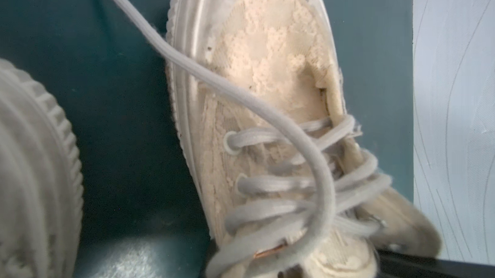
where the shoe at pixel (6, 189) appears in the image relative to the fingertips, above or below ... above
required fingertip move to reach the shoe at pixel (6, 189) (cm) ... 5.9 to the left; 5.1 up; 1.8 back
